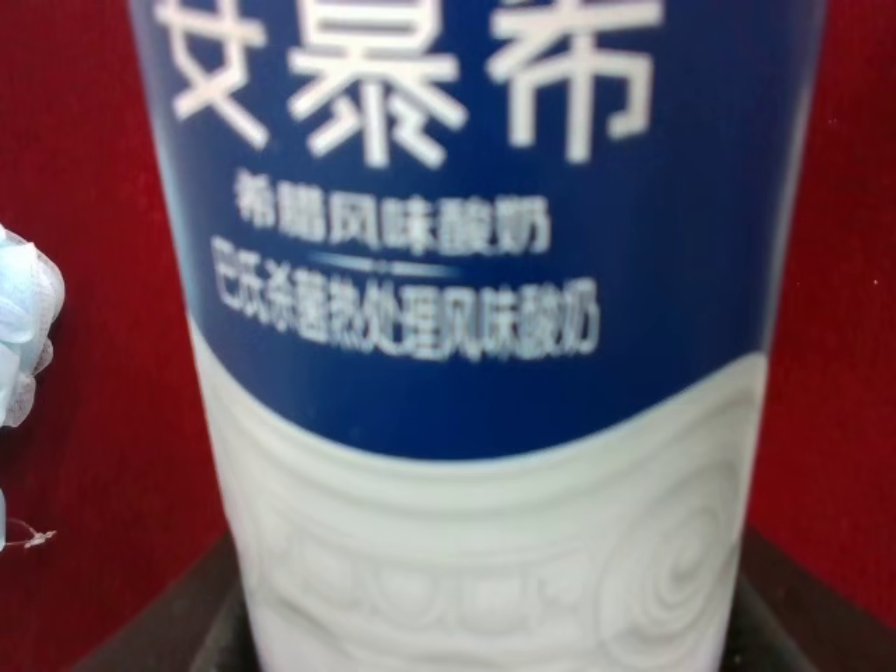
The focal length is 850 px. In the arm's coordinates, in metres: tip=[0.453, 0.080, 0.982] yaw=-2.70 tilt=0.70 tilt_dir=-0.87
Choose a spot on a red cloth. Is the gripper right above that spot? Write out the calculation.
Red cloth: at (107, 468)
Where the gripper would land: (478, 536)
Offset right in the image ≈ -0.208 m
Offset up in the image ≈ 0.042 m
Image right, in the arm's axes = (cos(yaw), sin(yaw)) = (cos(-2.70), sin(-2.70)) = (-0.904, -0.427)
Image up, in the arm's axes = (-sin(yaw), cos(yaw)) = (0.427, -0.904)
Move = offset right × image right + offset up × image up = -0.208 × (-0.904, -0.427) + 0.042 × (0.427, -0.904) = (0.206, 0.051) m
Target = tip + move = (0.453, 0.080) + (0.206, 0.051) = (0.659, 0.131) m
Length of the move = √(0.206² + 0.051²) = 0.212 m
Lined up (within 0.02 m)? 0.212 ≥ 0.02, so no
